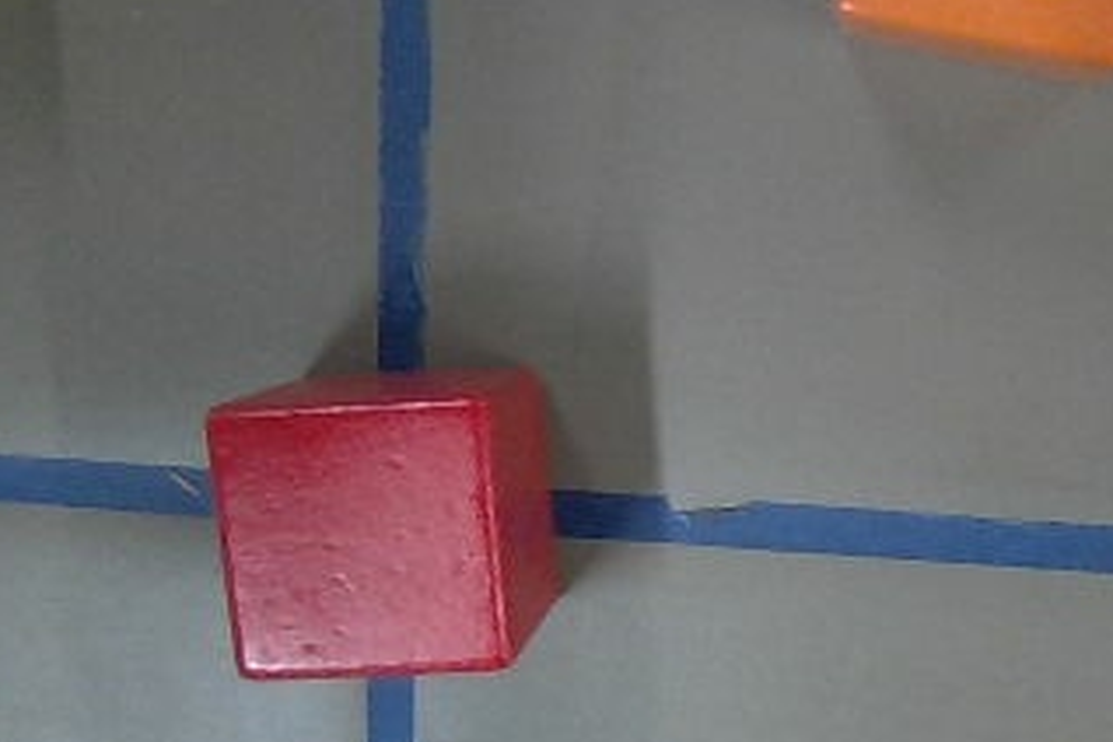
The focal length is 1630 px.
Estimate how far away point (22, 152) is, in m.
0.32
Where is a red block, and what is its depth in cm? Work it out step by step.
Pixel: (383, 498)
Endpoints: (221, 537), (546, 514)
Span in the image = √((546 - 221)² + (537 - 514)²) = 326 px
Physical span ≈ 5.8 cm
Distance = focal length × physical span / span in the image = 1630 × 5.8 / 326 = 29.0 cm
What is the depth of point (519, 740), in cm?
33.8
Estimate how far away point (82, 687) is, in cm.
33.9
